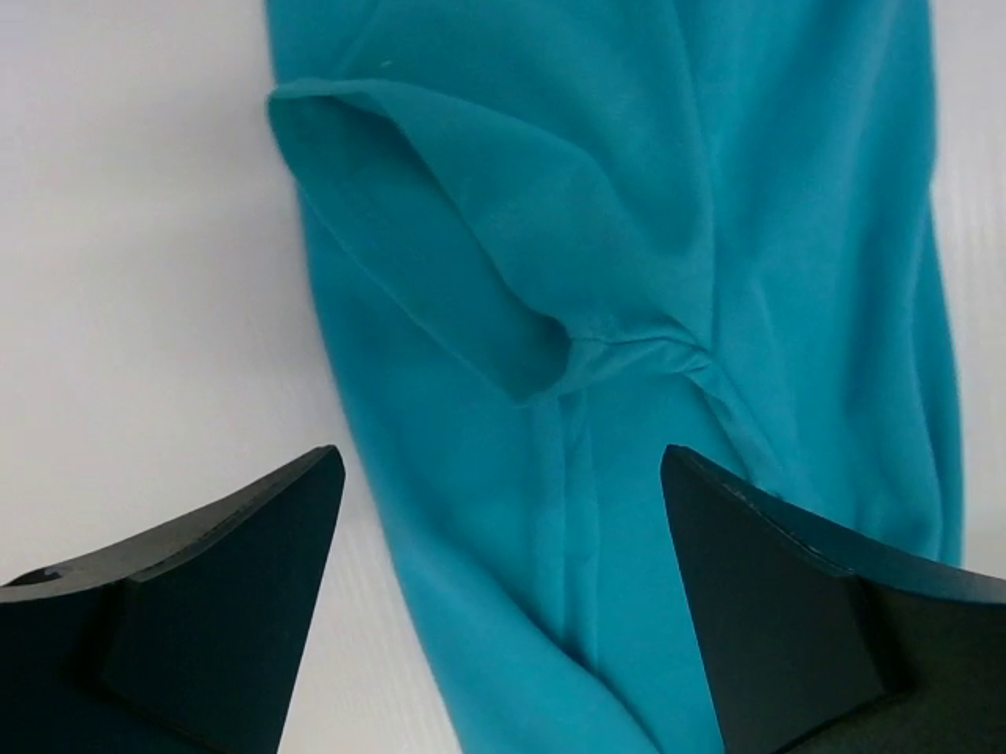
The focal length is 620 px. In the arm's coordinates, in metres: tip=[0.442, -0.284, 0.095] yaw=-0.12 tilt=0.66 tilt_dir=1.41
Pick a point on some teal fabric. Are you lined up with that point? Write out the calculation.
Teal fabric: pixel (613, 228)
Spot straight below the gripper: (476, 394)
Error right in the image ≈ 0.045 m
Error up in the image ≈ 0.057 m
Image right, in the arm's axes = (cos(yaw), sin(yaw)) = (cos(-0.12), sin(-0.12)) = (0.993, -0.120)
Image up, in the arm's axes = (-sin(yaw), cos(yaw)) = (0.120, 0.993)
Move = error right × image right + error up × image up = 0.045 × (0.993, -0.120) + 0.057 × (0.120, 0.993) = (0.052, 0.051) m
Target = tip + move = (0.442, -0.284) + (0.052, 0.051) = (0.494, -0.233) m
Distance to move = √(0.052² + 0.051²) = 0.073 m
Lined up (within 0.02 m)? 0.073 ≥ 0.02, so no
